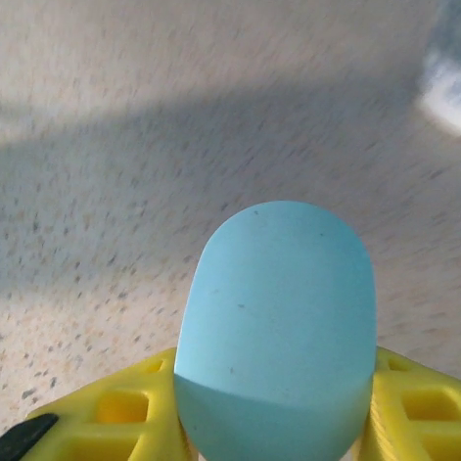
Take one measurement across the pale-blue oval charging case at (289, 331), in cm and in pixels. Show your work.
Real span ~ 3.9 cm
Edge pixels: (181, 331), (375, 331)
Apparent span = 375 - 181 = 194 px
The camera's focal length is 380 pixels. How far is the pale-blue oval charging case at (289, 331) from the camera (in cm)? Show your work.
Distance from the camera = focal length * real span / apparent span = 380 * 3.9 / 194 = 7.6 cm
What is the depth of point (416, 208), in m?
0.20
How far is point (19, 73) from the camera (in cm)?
27.6
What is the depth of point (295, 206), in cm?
9.2
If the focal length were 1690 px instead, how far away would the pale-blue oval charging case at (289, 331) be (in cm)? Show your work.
Distance from the camera = focal length * real span / apparent span = 1690 * 3.9 / 194 = 34.0 cm
